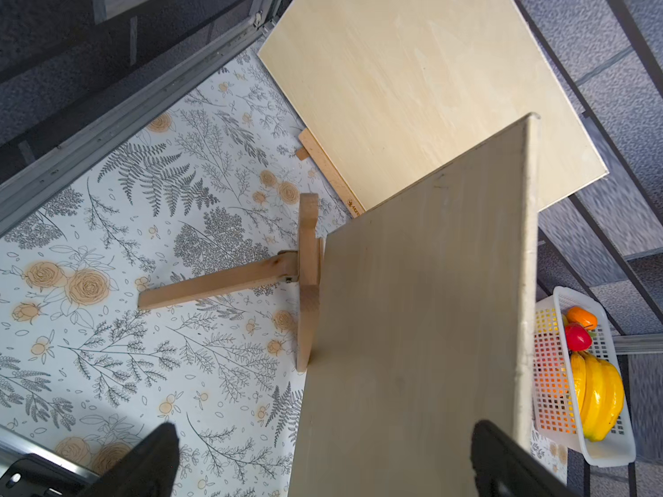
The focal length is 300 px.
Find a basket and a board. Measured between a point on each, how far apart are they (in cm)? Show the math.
Basket: pixel (556, 409), depth ≈ 66.0 cm
Board: pixel (402, 82), depth ≈ 43.2 cm
Gap across the image ≈ 67.4 cm
Depth gap = 66.0 − 43.2 = 22.8 cm
Straight-line distance = √(gap across the image² + depth gap²) = √(67.4² + 22.8²) = 71.2 cm
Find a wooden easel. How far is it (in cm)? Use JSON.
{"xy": [292, 266], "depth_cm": 25.5}
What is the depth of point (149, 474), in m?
0.08
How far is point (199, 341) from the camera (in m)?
0.39
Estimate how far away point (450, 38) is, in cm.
39.2
